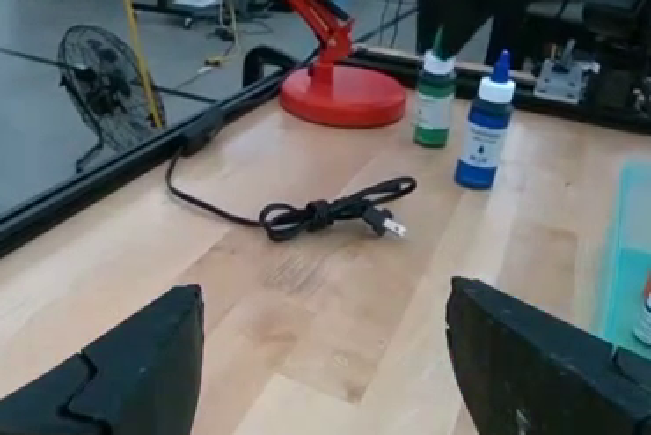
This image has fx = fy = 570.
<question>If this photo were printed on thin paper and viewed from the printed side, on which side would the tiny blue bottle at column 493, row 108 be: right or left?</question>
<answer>right</answer>
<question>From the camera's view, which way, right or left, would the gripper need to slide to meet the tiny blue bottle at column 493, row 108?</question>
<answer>right</answer>
